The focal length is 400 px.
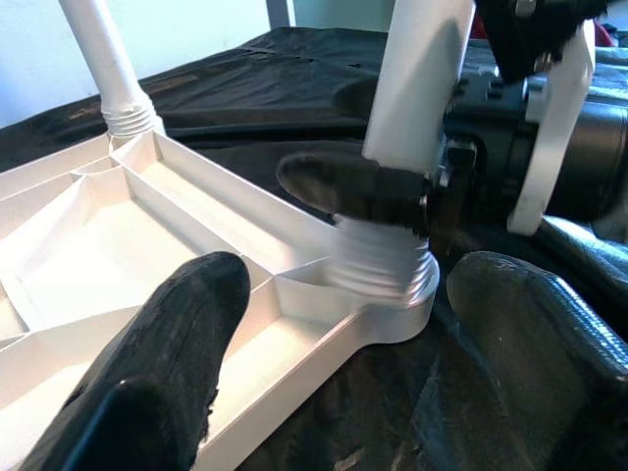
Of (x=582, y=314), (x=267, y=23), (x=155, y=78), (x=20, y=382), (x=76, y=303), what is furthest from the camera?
(x=267, y=23)

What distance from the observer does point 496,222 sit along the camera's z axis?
0.163m

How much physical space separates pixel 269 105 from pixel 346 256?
0.320 m

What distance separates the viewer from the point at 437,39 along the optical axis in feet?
0.485

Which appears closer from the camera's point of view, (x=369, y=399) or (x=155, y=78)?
(x=369, y=399)

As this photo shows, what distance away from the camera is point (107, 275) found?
0.247 metres

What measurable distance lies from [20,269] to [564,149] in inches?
11.60

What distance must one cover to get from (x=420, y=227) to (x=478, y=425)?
0.088 m

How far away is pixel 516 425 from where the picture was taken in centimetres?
7.4

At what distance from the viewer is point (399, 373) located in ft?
0.633

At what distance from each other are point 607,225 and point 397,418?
11.5cm

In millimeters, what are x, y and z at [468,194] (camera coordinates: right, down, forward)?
(57, -15, 153)

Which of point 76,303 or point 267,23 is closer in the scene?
point 76,303

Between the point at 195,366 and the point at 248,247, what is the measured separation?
19.9cm

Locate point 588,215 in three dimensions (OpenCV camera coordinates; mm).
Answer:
(101, -7, 150)

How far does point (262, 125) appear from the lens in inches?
15.80

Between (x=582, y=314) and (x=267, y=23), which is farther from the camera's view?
(x=267, y=23)

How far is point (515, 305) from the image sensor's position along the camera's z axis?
7.6 cm

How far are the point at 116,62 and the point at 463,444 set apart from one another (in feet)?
1.248

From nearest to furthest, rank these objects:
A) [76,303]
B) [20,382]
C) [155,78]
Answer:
[20,382] → [76,303] → [155,78]

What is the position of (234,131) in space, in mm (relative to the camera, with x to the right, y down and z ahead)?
(-84, -103, 402)

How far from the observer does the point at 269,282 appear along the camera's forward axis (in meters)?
0.204

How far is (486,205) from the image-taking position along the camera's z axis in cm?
15.8
